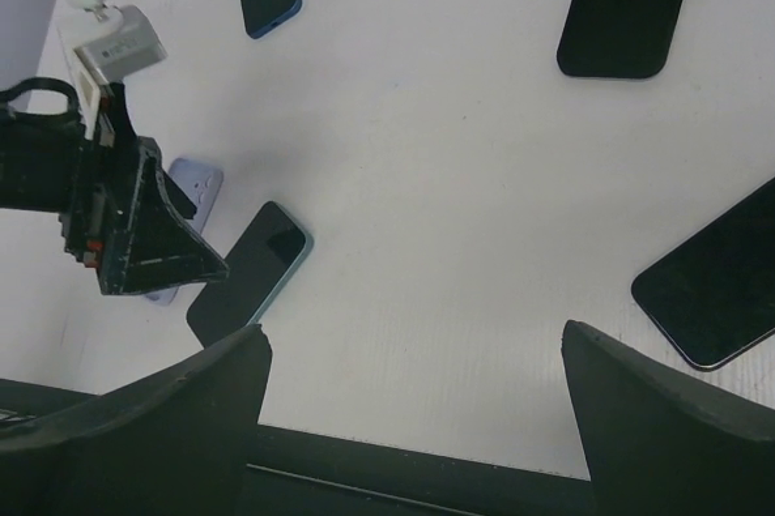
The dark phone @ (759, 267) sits 248 mm from the gripper's fingertips.
